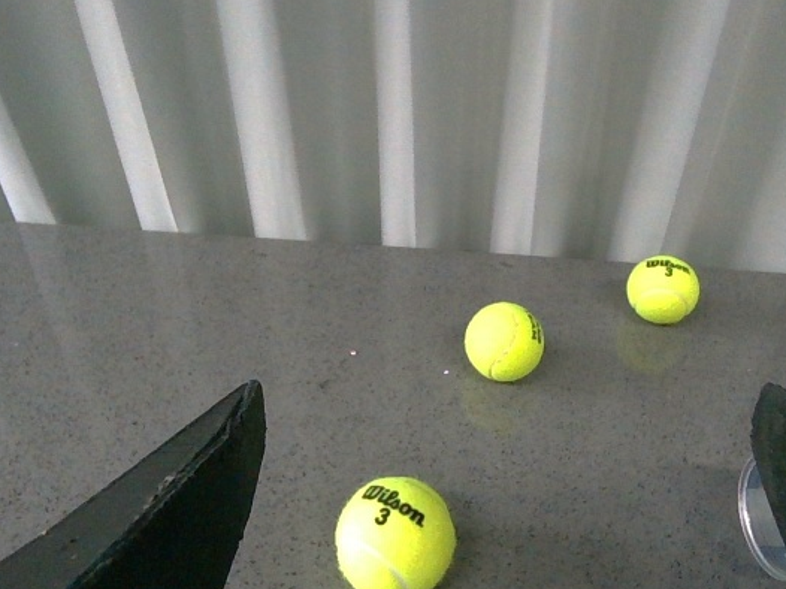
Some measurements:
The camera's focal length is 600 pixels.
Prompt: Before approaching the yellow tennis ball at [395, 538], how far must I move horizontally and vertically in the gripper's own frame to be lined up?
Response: 1.5 inches left, then 8.4 inches down.

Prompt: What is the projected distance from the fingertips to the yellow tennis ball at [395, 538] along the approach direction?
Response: Roughly 5.2 inches.

